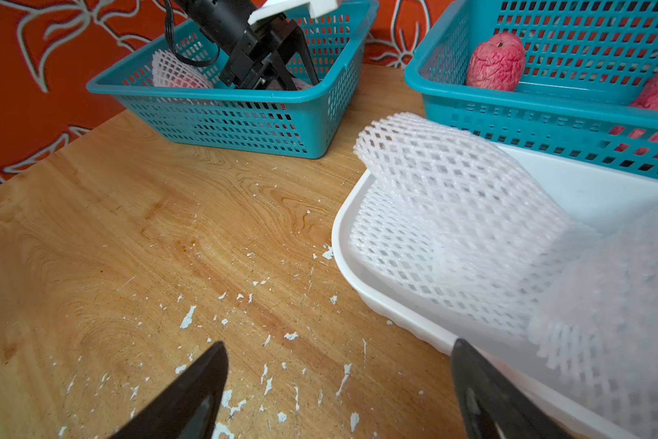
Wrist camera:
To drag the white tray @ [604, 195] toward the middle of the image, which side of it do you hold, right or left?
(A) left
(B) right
(A) left
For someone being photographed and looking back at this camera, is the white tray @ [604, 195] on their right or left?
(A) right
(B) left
(B) left
